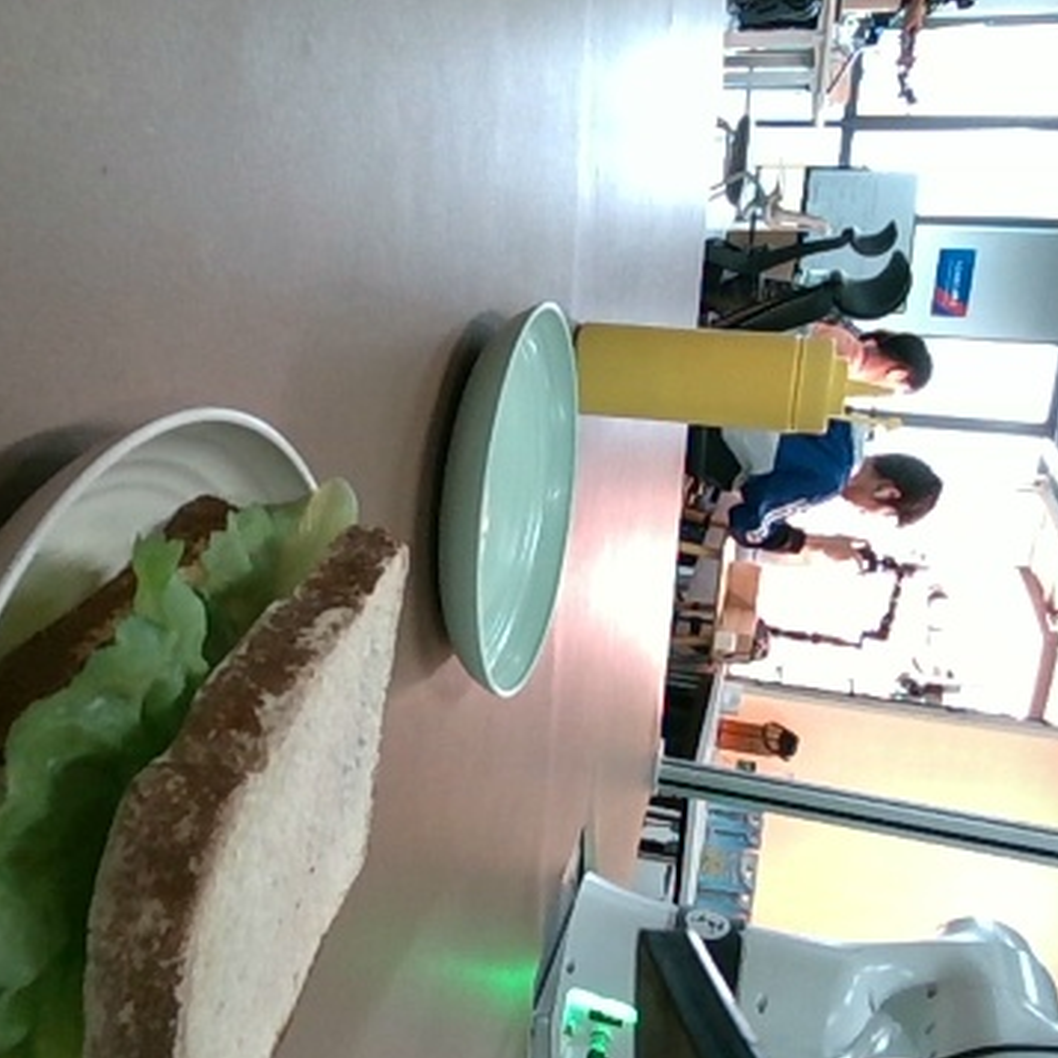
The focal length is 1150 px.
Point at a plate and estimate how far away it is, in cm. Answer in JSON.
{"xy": [481, 490], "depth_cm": 49.4}
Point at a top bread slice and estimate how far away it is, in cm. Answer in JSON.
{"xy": [238, 837], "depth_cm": 21.0}
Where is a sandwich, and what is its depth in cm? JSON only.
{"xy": [140, 854], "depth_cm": 20.0}
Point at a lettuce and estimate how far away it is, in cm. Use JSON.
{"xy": [87, 736], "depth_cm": 21.4}
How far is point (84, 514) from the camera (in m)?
0.261
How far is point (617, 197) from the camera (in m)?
0.868
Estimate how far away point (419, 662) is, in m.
0.532
